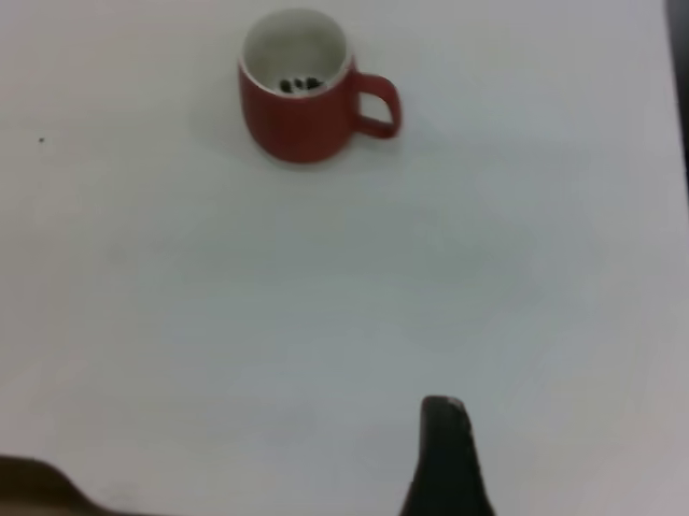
- What's the camera depth reading for the spot at pixel [223, 52]? Measure in cm. Answer in JSON.
- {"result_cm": 57.4}
- Give me the depth of the spot at pixel [54, 86]. Measure in cm. Answer in JSON.
- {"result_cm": 55.8}
- Say the depth of the spot at pixel [404, 400]. Measure in cm. Answer in JSON.
- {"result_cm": 45.7}
- distance from camera to the spot at pixel [413, 94]? Measure in cm. Answer in JSON.
- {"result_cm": 55.8}
- Now find how far the spot at pixel [404, 400] is from the spot at pixel [223, 52]. Measure in cm. Answer in JSON.
- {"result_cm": 33.7}
- The spot at pixel [307, 170] vs the spot at pixel [480, 396]: is the first one nearer the camera? Answer in JSON.
- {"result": false}
